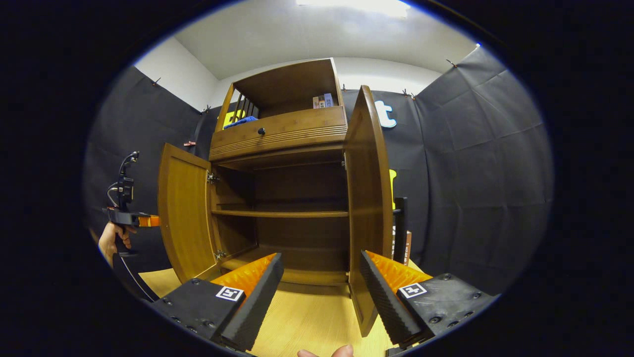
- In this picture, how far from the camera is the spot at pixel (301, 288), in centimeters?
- 54.0 centimeters
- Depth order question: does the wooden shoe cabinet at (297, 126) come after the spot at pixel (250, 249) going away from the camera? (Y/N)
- N
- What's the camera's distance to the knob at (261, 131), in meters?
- 0.506 meters
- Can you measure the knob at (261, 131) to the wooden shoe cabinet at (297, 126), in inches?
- 5.2 inches
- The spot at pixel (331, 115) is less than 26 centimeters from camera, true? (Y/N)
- N
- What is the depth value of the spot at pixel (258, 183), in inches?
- 35.3 inches
